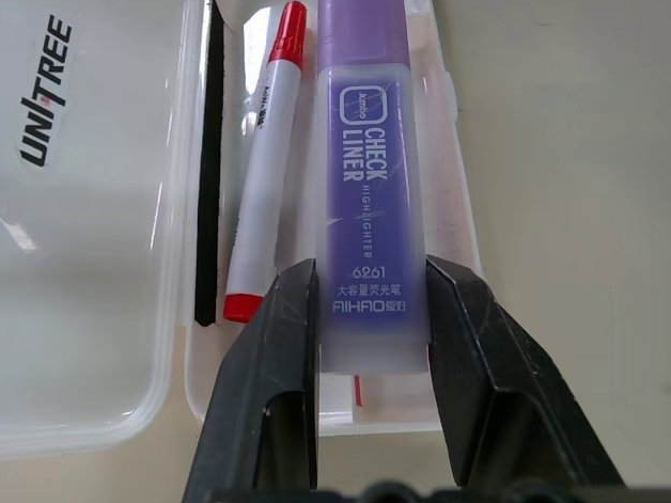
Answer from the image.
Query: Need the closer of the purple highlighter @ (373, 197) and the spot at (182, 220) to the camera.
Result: purple highlighter @ (373, 197)
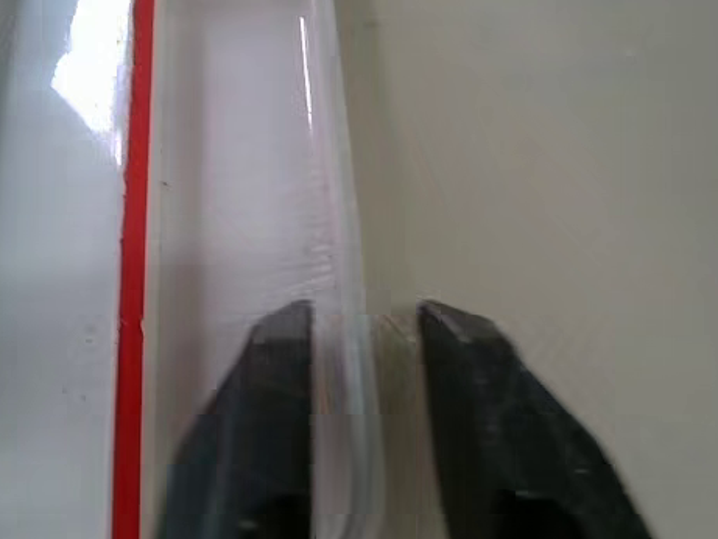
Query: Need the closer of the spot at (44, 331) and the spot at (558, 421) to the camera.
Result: spot at (558, 421)
